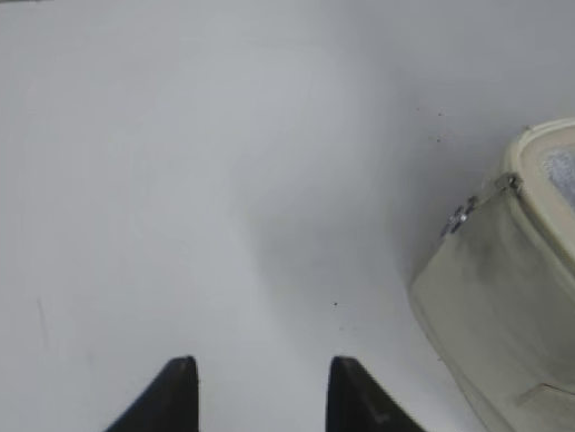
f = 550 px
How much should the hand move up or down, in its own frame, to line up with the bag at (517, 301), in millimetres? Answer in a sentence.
You'd move 44 mm down.

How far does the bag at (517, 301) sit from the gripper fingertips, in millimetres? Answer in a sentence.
It measures 195 mm.

